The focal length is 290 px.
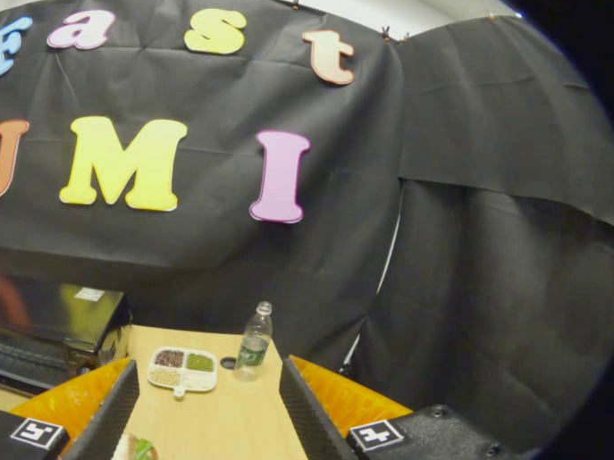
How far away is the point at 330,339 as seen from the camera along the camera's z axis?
92.7cm

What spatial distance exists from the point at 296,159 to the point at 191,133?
302mm

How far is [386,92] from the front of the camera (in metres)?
0.916

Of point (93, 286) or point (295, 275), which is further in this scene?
point (295, 275)

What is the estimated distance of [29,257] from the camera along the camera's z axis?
0.503 meters

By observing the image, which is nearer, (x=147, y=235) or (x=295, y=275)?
(x=147, y=235)

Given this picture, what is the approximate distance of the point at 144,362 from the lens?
492 mm

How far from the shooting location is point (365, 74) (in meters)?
0.878

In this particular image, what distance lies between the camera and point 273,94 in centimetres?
77.2

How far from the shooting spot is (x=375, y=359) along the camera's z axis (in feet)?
2.813

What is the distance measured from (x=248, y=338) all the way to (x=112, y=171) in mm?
596

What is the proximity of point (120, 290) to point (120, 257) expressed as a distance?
11.1 centimetres

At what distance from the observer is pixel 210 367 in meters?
0.537

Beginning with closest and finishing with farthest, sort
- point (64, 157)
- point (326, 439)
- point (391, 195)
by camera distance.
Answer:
point (326, 439) → point (64, 157) → point (391, 195)

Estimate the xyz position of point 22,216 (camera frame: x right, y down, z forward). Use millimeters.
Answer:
(-745, -63, 487)

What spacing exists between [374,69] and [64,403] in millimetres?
1182

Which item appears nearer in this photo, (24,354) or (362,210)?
(24,354)

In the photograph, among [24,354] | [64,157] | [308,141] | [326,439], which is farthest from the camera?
[308,141]

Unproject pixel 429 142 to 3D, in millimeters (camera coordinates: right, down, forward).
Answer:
(428, -317, 839)

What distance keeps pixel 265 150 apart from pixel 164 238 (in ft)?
1.298

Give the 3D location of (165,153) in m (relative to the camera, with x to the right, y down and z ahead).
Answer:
(-0.359, -0.242, 0.674)

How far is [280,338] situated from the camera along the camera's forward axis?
856 millimetres

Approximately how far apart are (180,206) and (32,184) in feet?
1.456
